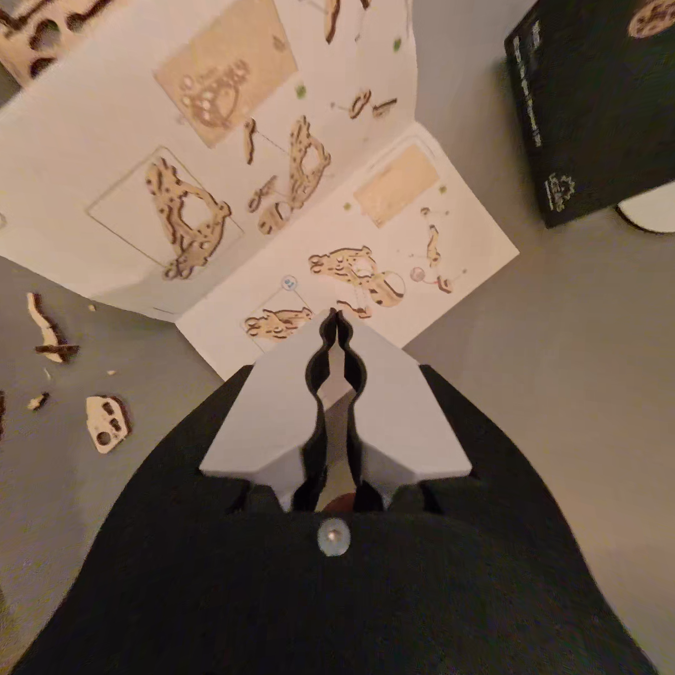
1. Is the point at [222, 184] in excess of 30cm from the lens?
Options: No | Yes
No
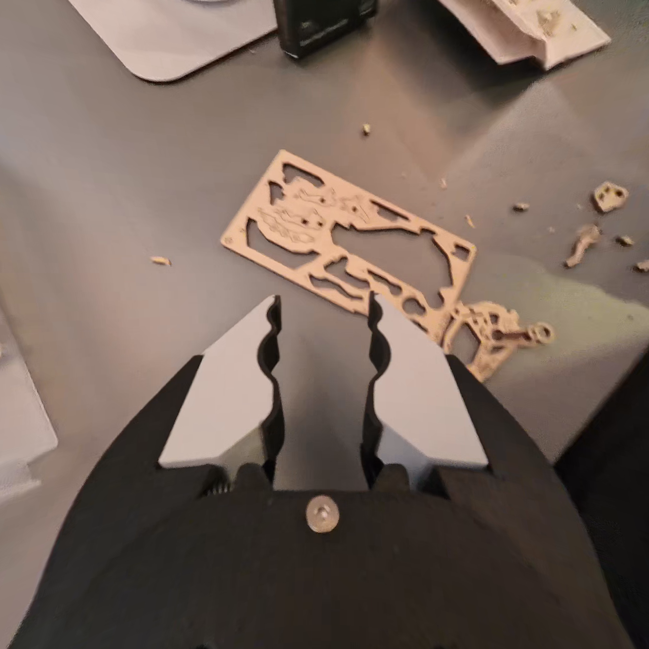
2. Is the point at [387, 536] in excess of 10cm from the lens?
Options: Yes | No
No
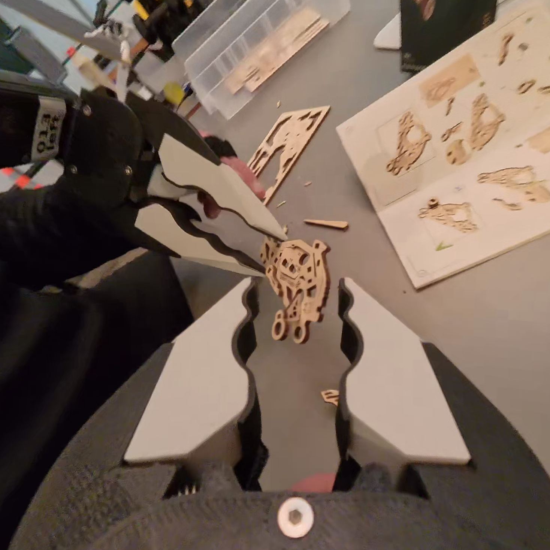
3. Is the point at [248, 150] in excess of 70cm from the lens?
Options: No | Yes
No
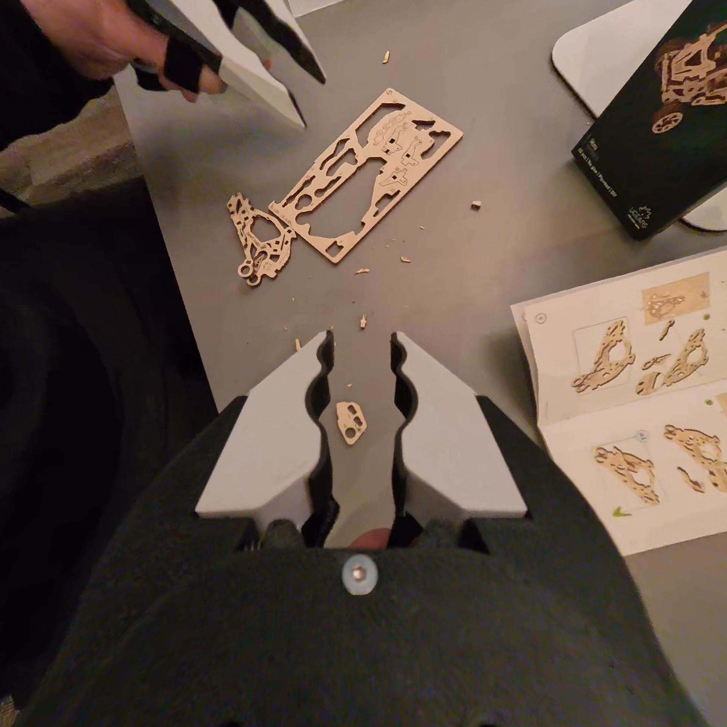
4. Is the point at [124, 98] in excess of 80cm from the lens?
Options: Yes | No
No
